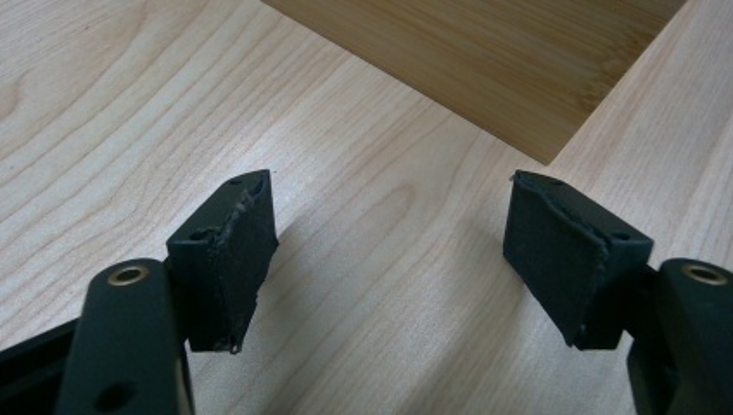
(1) ok so the spot at pixel x=73, y=38 and the spot at pixel x=464, y=35, which one is further away from the camera in this shot
Solution: the spot at pixel x=73, y=38
(2) ok so the spot at pixel x=111, y=199 and the spot at pixel x=541, y=38, which one is further away from the camera in this shot
Solution: the spot at pixel x=111, y=199
(3) ok so the spot at pixel x=218, y=210 and the spot at pixel x=286, y=332, which one is further away from the camera in this shot
Solution: the spot at pixel x=286, y=332
(4) In this picture, how far from the camera is the spot at pixel x=310, y=381 in cm?
Solution: roughly 9.0 cm
(5) How far are the spot at pixel x=286, y=332 and the spot at pixel x=218, y=210 from each other in cm?
Solution: roughly 3.9 cm
(6) What is the direct line distance between the spot at pixel x=310, y=381 and the spot at pixel x=464, y=35 in cm?
Solution: roughly 9.7 cm
